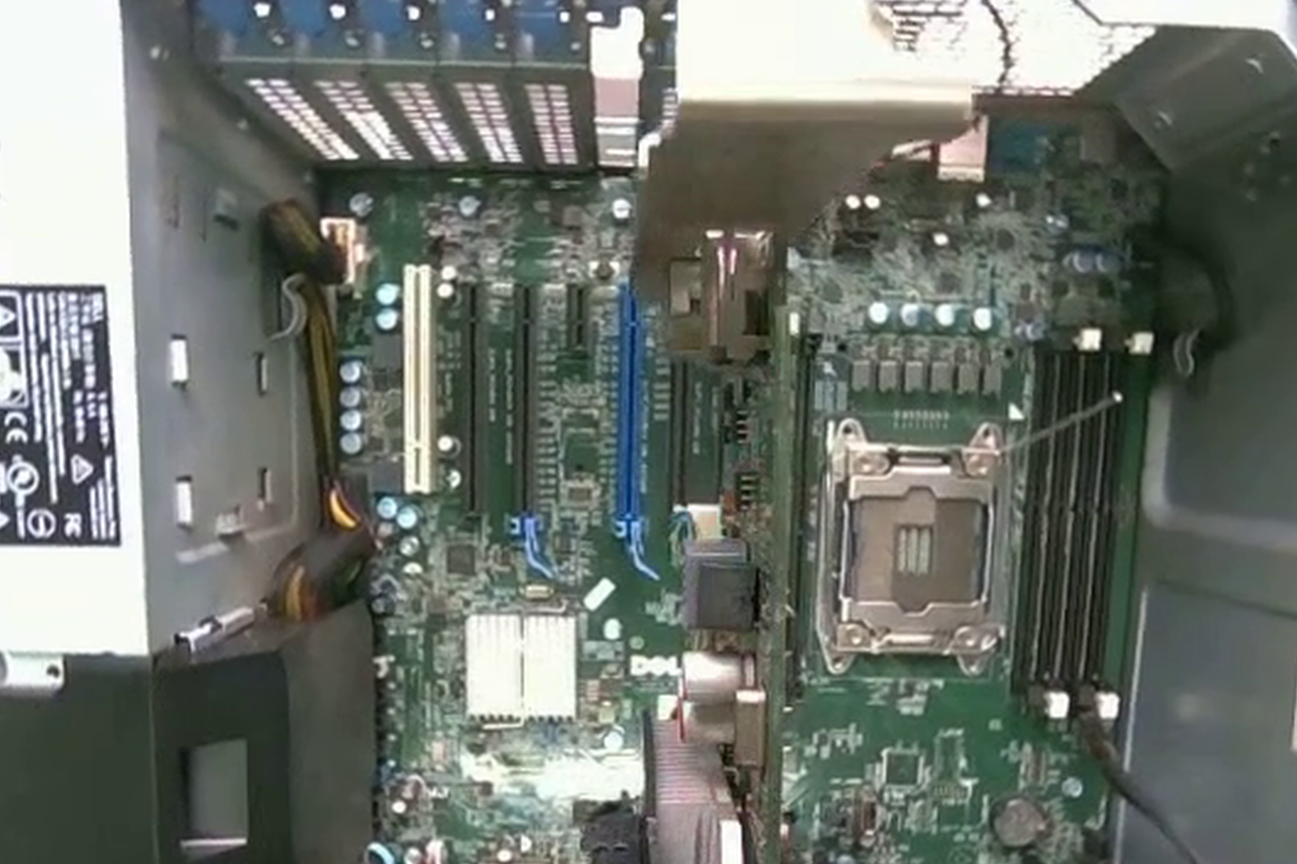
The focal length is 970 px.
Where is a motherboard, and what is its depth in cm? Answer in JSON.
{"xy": [936, 429], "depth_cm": 38.6}
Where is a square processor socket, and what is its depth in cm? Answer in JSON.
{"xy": [909, 525], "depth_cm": 38.8}
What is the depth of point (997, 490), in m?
0.387
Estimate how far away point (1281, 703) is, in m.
0.308
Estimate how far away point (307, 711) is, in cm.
29.6
